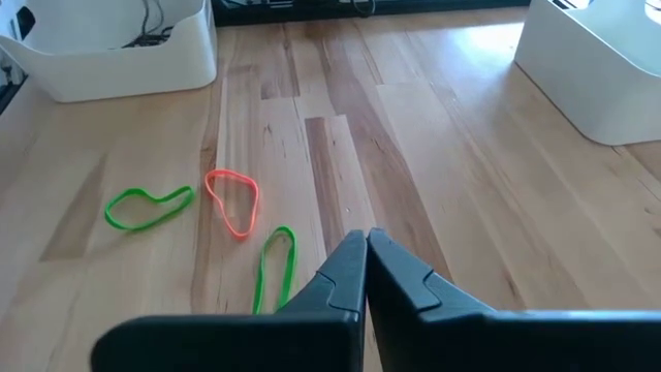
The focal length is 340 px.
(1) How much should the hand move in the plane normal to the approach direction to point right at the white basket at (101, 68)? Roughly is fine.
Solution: Left 25 cm, up 5 cm.
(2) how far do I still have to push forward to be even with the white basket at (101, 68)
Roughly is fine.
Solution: Approximately 26 cm.
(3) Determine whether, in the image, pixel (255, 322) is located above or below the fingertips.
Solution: Below.
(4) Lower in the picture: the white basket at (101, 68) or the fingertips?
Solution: The fingertips.
